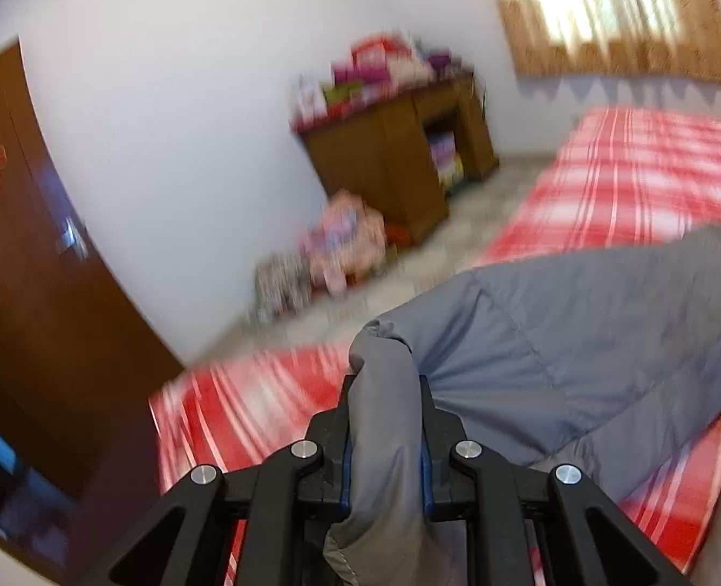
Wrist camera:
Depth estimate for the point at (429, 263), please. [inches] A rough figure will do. 60 in
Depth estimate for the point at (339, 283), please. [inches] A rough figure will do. 62 in
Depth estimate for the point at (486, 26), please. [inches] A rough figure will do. 59 in
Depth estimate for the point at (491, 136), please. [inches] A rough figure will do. 81 in
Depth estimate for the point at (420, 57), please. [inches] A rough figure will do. 70 in
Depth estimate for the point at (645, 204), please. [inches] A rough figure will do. 15 in
